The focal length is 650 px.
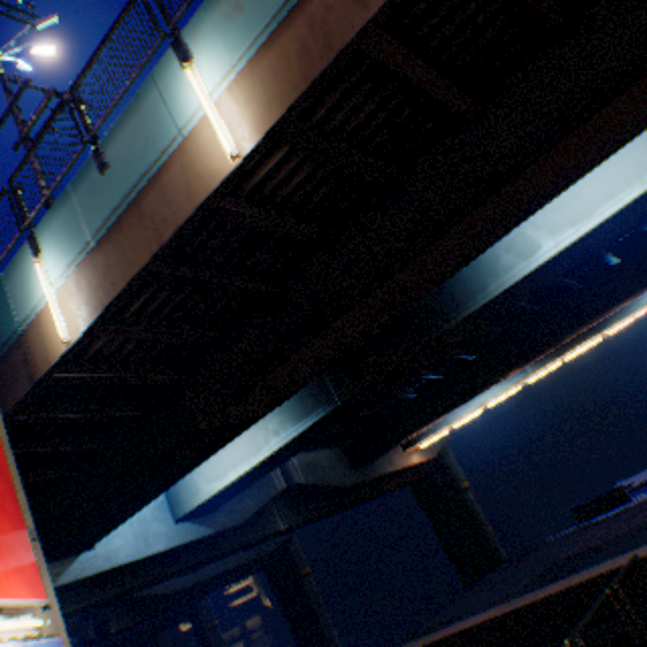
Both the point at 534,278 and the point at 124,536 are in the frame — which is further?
the point at 124,536

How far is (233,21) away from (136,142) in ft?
8.64

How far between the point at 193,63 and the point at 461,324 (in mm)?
10160

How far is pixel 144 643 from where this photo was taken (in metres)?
78.4

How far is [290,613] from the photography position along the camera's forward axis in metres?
47.3

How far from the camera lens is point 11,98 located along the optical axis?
14.4 metres

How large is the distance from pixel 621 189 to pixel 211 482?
15.6m

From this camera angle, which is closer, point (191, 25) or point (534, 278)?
point (191, 25)

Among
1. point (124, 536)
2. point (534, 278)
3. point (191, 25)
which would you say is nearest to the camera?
point (191, 25)

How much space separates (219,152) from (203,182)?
54cm

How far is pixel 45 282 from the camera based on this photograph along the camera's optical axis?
12.2 meters

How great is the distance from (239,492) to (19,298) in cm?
1354

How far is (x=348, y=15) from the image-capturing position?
8.24 meters

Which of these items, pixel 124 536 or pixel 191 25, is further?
pixel 124 536

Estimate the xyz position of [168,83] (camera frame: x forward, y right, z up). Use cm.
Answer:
(1027, -246, 382)

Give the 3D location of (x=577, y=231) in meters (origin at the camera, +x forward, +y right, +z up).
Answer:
(15.11, 5.94, 2.17)

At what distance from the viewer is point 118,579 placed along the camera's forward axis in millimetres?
22238

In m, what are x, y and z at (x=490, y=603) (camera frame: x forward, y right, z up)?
(25.11, 6.45, -10.80)

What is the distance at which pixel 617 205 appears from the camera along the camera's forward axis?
14.6 meters

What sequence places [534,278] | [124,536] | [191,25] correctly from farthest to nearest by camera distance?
[124,536]
[534,278]
[191,25]

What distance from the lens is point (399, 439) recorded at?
103 feet

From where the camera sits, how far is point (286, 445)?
67.9ft

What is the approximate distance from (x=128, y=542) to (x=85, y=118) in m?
15.1
